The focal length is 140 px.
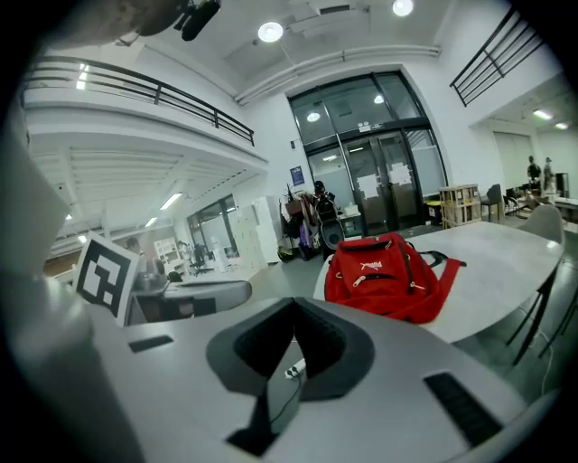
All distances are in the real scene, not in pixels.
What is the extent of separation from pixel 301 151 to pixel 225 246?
392.6cm

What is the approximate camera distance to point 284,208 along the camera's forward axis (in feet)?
9.79

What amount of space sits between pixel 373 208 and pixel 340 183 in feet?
3.33

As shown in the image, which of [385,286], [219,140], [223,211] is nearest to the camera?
[385,286]

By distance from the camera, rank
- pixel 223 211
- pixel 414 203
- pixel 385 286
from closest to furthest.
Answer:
pixel 385 286
pixel 414 203
pixel 223 211

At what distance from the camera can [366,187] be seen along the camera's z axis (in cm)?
302.5

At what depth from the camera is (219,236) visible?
4594 millimetres

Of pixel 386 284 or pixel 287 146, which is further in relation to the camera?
pixel 287 146

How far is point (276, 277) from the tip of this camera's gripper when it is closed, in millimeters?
2572

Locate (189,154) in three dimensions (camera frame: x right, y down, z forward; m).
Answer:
(-1.633, -1.187, 1.639)

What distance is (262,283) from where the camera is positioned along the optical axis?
2.43 metres

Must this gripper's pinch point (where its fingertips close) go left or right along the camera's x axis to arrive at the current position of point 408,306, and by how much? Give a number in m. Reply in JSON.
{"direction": "right", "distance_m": 0.298}

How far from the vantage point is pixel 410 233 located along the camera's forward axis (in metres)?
2.56

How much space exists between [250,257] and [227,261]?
1.53m

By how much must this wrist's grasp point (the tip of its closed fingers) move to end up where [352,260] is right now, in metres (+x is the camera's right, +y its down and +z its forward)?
(0.222, 0.059, 0.375)

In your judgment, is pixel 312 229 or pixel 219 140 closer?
pixel 219 140

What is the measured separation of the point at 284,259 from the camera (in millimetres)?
3109

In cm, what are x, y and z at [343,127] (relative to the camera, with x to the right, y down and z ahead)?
(124.5, -262.9, 289.9)

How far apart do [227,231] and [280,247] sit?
7.764 ft

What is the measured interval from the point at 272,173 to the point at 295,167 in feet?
2.06

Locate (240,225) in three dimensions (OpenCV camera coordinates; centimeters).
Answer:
(-141.7, -13.9, 343.4)

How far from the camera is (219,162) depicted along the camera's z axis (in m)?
2.22

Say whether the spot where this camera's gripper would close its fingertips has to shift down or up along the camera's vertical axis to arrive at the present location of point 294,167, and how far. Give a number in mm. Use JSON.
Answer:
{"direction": "up", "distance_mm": 1586}

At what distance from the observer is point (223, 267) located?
4.19 m

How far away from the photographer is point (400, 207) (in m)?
2.84

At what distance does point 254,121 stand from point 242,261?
4.02 m
